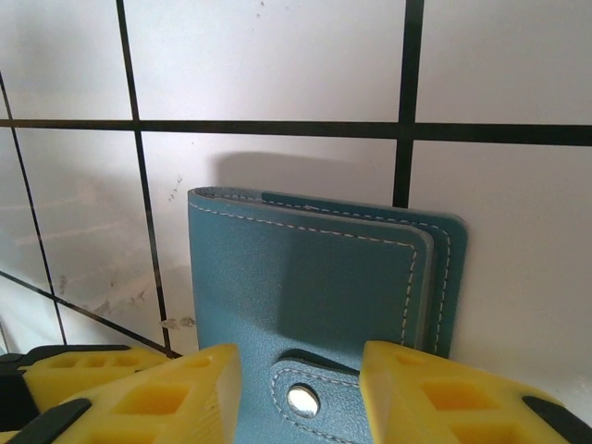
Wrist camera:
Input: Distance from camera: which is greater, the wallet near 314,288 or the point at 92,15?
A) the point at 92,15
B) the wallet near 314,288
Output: A
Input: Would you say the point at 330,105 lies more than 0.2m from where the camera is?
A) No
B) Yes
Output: A
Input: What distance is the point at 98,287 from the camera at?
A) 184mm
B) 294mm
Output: A
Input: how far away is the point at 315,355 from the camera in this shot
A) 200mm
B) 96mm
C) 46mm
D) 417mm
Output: B
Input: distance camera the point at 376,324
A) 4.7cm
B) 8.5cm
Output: B
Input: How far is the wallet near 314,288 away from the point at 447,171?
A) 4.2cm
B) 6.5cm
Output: A
